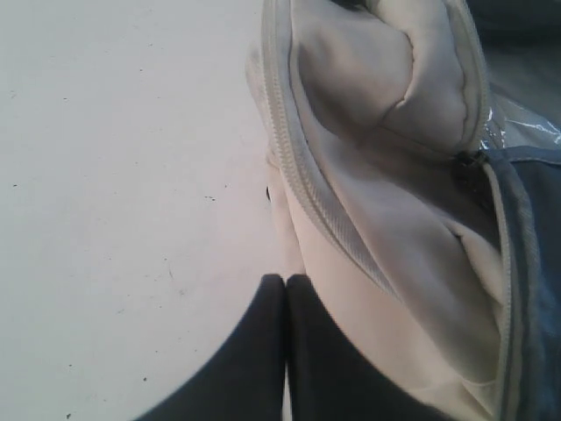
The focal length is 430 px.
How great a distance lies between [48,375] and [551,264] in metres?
0.233

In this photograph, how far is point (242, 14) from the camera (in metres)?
0.502

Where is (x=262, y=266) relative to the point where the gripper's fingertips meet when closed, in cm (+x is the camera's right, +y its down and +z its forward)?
(-1.2, 1.4, 14.3)

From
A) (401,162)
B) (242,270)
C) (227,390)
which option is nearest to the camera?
(227,390)

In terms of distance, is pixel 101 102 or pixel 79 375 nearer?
pixel 79 375

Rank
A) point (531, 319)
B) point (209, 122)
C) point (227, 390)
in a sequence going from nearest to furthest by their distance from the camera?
point (227, 390), point (531, 319), point (209, 122)

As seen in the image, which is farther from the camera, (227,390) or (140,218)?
(140,218)

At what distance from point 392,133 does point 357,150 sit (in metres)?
0.014

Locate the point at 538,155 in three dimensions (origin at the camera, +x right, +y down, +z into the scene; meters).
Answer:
(0.105, -0.014, 0.176)

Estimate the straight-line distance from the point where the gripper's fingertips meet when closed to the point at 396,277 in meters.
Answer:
0.041

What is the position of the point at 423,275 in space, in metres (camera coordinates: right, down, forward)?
(0.047, 0.027, 0.140)

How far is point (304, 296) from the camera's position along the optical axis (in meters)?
0.101

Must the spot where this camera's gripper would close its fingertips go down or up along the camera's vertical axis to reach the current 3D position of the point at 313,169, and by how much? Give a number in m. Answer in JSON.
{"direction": "up", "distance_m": 0.039}

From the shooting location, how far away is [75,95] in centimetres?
39.6

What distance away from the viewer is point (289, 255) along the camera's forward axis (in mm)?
263

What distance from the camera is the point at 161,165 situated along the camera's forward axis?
328mm

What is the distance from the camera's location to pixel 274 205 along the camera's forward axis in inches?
11.48

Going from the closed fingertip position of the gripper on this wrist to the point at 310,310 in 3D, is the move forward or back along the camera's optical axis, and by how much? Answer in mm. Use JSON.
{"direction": "back", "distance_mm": 25}

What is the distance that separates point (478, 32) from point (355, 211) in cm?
26.5

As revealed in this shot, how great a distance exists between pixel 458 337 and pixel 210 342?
134 mm

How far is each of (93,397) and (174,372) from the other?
0.131ft

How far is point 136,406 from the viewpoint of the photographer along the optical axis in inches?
8.30

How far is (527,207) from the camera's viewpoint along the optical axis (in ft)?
0.495

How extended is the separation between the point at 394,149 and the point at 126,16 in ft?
1.431

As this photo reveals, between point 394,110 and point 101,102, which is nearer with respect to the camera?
point 394,110

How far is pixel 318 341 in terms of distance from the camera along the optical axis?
82 millimetres

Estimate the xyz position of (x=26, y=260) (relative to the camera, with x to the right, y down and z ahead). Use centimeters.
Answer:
(-15.6, 4.3, 27.0)
